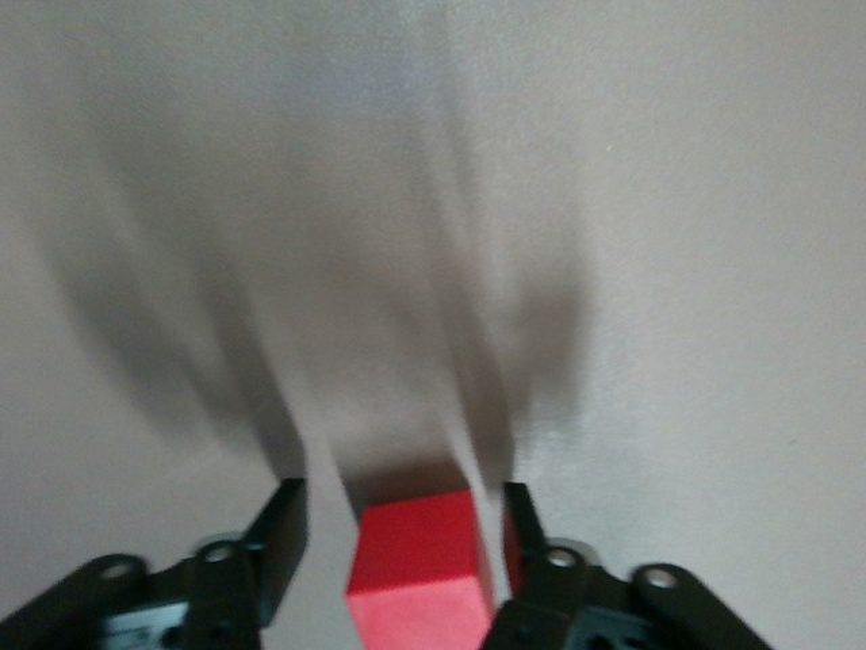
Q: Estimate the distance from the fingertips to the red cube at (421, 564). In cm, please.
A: 3.6 cm
